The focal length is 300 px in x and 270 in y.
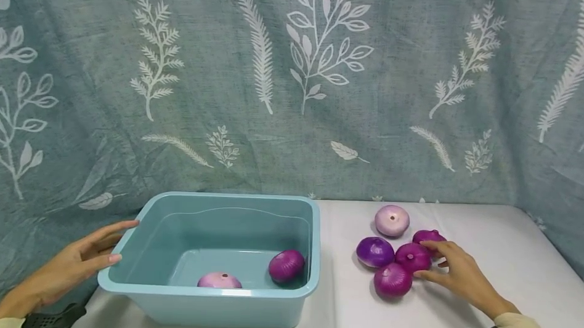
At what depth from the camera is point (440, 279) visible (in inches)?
20.76

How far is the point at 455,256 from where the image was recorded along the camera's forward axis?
20.77 inches

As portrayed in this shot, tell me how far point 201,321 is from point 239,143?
419 mm

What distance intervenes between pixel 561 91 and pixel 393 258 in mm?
475

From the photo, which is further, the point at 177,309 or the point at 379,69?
the point at 379,69

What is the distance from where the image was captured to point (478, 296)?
1.553 ft

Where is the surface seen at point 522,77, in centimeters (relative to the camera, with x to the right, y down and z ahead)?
(41.9, -17.4, 53.8)

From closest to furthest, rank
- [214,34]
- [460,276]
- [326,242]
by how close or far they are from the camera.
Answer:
[460,276] < [214,34] < [326,242]

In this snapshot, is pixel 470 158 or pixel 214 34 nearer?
pixel 214 34

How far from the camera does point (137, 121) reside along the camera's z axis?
2.196 ft

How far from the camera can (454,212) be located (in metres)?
0.801

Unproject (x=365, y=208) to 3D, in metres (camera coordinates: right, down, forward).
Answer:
(0.192, 0.131, 0.784)

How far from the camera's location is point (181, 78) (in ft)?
2.109

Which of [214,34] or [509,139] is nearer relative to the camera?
[214,34]

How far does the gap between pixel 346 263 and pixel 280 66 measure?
18.99 inches

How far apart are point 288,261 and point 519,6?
626 mm

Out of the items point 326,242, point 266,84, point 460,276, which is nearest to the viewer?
point 460,276

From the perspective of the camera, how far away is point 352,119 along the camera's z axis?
0.650m

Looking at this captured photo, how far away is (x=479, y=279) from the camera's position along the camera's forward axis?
0.490 metres

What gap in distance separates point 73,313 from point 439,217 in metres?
0.781

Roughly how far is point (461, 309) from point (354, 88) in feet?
1.722

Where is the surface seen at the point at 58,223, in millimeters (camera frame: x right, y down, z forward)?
(-412, 117, 559)

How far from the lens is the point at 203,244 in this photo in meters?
0.670
